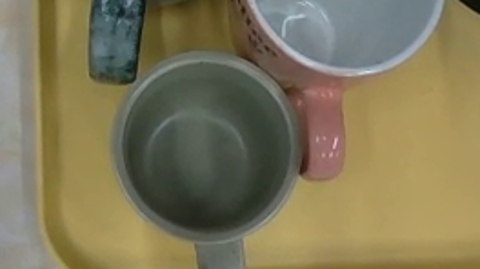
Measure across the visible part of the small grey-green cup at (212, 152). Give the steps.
Actual span ≈ 6.5 cm
Opposite edges: (144, 79), (273, 218)
Span in pixels = √((273 − 144)² + (218 − 79)²) = 190 px
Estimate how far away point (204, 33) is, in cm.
30.2
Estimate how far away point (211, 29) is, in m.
0.303
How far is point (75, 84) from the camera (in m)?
0.289
